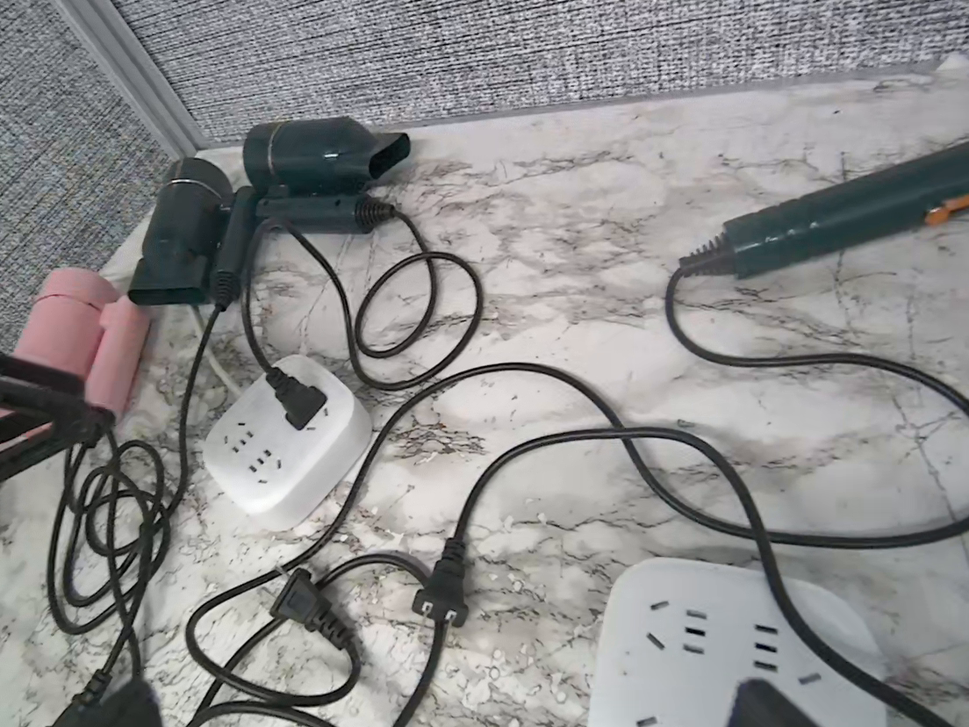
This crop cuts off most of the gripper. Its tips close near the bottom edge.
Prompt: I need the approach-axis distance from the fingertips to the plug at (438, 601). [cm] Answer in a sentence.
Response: Projected onto the approach axis, the distance from the fingertips to the plug at (438, 601) comes to 15.8 centimetres.

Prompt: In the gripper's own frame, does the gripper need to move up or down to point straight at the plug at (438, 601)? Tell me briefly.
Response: Move the gripper down.

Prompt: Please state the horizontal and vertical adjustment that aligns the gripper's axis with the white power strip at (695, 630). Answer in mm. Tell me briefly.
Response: It's 99 millimetres right and 103 millimetres down.

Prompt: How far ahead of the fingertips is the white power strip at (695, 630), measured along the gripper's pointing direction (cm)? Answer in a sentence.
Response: Along the tool axis, the white power strip at (695, 630) sits beyond the tool tip by 11.2 centimetres.

